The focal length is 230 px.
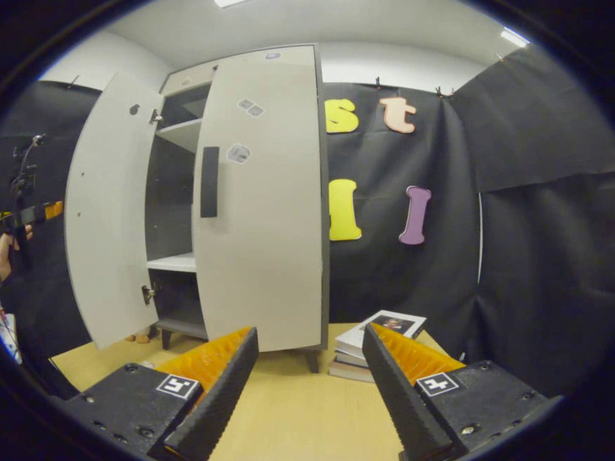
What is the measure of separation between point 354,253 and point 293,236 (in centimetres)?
54.2

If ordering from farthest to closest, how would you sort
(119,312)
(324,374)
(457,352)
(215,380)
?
(457,352)
(324,374)
(119,312)
(215,380)

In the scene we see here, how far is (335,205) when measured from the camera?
36.18 inches

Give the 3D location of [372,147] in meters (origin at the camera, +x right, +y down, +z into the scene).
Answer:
(0.291, -0.426, 0.908)

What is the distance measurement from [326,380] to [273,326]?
0.27 meters

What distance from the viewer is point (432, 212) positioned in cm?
90.2

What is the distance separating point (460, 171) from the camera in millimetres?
871

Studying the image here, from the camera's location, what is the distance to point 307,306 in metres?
0.45

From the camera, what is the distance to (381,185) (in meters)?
0.91

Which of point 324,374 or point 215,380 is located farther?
point 324,374

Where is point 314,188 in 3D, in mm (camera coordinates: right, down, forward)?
(14, -96, 446)

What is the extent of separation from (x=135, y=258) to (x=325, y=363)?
2.190 ft

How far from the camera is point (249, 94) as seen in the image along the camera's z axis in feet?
1.46

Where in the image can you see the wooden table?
[303, 418]

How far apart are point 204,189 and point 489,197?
1.11 m

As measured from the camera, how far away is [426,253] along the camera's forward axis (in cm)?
91.5

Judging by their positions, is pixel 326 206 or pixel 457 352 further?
pixel 457 352

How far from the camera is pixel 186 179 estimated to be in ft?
2.42
